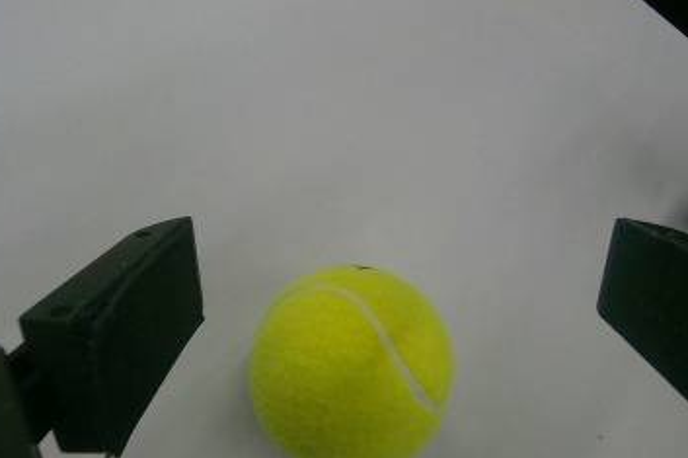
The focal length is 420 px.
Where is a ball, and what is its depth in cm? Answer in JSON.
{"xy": [351, 365], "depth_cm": 11.3}
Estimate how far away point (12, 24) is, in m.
0.20
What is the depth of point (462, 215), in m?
0.22
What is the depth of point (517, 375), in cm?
19.6
